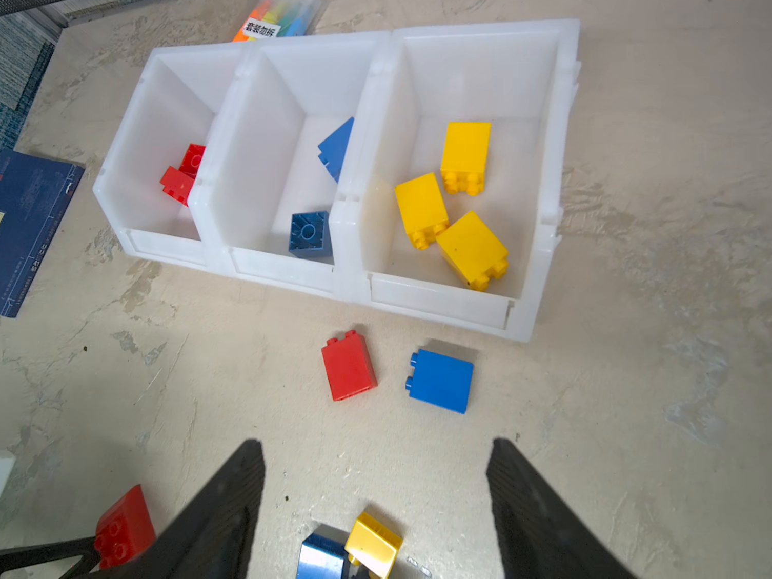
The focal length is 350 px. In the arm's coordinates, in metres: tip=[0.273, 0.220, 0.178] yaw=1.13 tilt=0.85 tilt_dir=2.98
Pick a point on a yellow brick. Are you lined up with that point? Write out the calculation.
Yellow brick: pixel (472, 248)
Spot straight below the gripper: (444, 424)
Gap right in the picture ≈ 0.031 m
Gap up in the picture ≈ 0.105 m
Picture right, in the arm's axes = (cos(yaw), sin(yaw)) = (cos(1.13), sin(1.13)) = (0.427, 0.904)
Picture up, in the arm's axes = (-sin(yaw), cos(yaw)) = (-0.904, 0.427)
Move = gap right × picture right + gap up × picture up = 0.031 × (0.427, 0.904) + 0.105 × (-0.904, 0.427) = (-0.082, 0.073) m
Goal = tip + move = (0.273, 0.220) + (-0.082, 0.073) = (0.191, 0.293) m
Distance to move = √((-0.082)² + 0.073²) = 0.110 m
Lined up (within 0.02 m)? 0.110 ≥ 0.02, so no
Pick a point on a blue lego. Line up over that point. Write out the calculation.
Blue lego: pixel (438, 383)
Spot straight below the gripper: (444, 424)
Gap right in the picture ≈ -0.001 m
Gap up in the picture ≈ 0.025 m
Picture right, in the arm's axes = (cos(yaw), sin(yaw)) = (cos(1.13), sin(1.13)) = (0.427, 0.904)
Picture up, in the arm's axes = (-sin(yaw), cos(yaw)) = (-0.904, 0.427)
Move = gap right × picture right + gap up × picture up = -0.001 × (0.427, 0.904) + 0.025 × (-0.904, 0.427) = (-0.023, 0.010) m
Goal = tip + move = (0.273, 0.220) + (-0.023, 0.010) = (0.250, 0.230) m
Distance to move = √((-0.023)² + 0.010²) = 0.025 m
Already lined up (within 0.02 m)? 0.025 ≥ 0.02, so no
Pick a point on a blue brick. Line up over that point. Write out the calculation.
Blue brick: pixel (322, 554)
Spot straight below the gripper: (444, 424)
Gap right in the picture ≈ -0.084 m
Gap up in the picture ≈ -0.074 m
Picture right, in the arm's axes = (cos(yaw), sin(yaw)) = (cos(1.13), sin(1.13)) = (0.427, 0.904)
Picture up, in the arm's axes = (-sin(yaw), cos(yaw)) = (-0.904, 0.427)
Move = gap right × picture right + gap up × picture up = -0.084 × (0.427, 0.904) + (-0.074) × (-0.904, 0.427) = (0.031, -0.108) m
Goal = tip + move = (0.273, 0.220) + (0.031, -0.108) = (0.304, 0.112) m
Distance to move = √(0.031² + (-0.108)²) = 0.112 m
Already lined up (within 0.02 m)? 0.112 ≥ 0.02, so no
